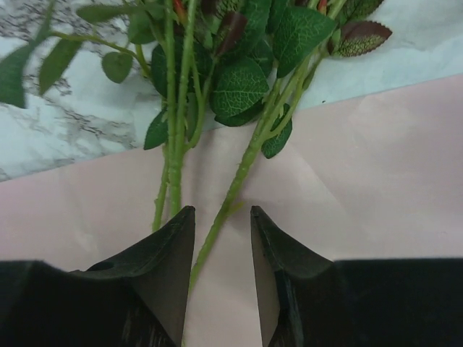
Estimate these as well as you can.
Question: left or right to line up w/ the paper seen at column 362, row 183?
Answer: right

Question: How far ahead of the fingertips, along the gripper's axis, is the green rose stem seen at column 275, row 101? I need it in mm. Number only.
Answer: 51

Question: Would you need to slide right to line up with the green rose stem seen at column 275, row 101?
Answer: Yes

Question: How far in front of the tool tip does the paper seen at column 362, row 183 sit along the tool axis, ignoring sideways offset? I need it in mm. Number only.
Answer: 21

